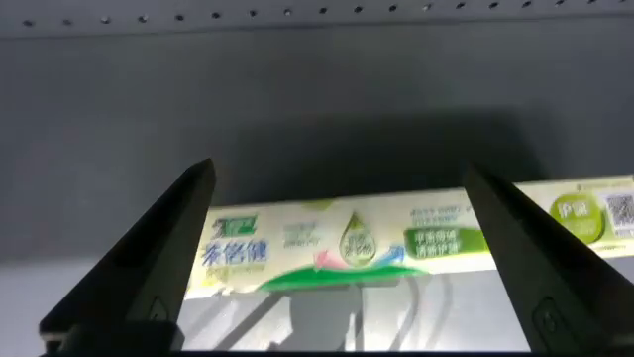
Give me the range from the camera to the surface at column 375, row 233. It's about 0.149 m away.
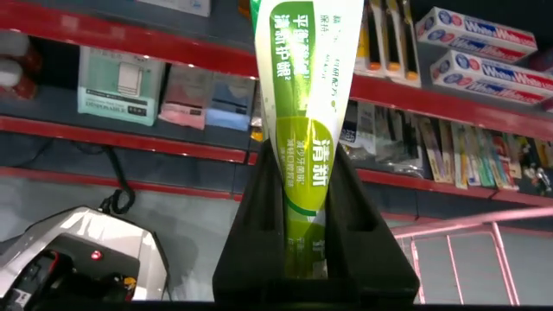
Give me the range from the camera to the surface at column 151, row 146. It's about 0.774 m away.
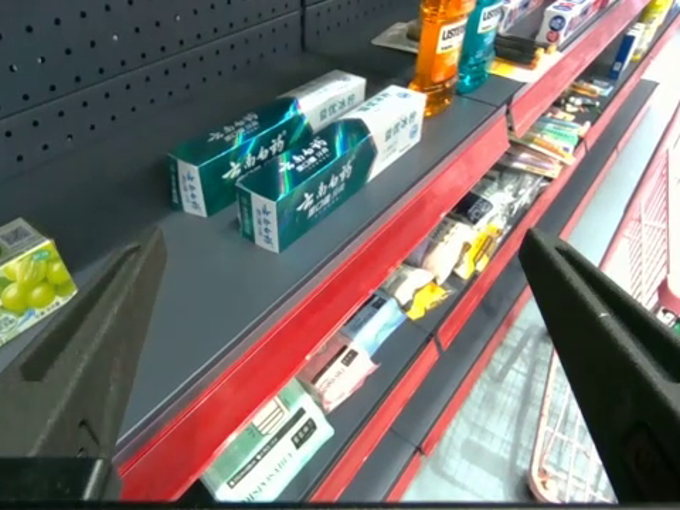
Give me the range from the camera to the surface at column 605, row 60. It's about 1.633 m away.
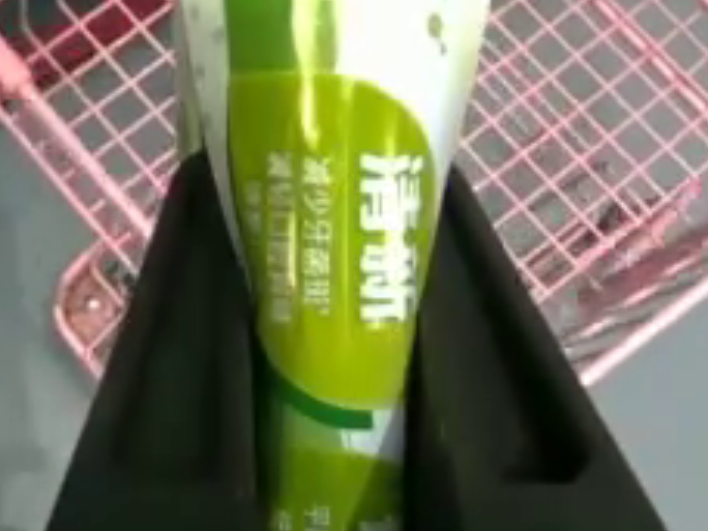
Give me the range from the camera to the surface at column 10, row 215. It's about 1.090 m away.
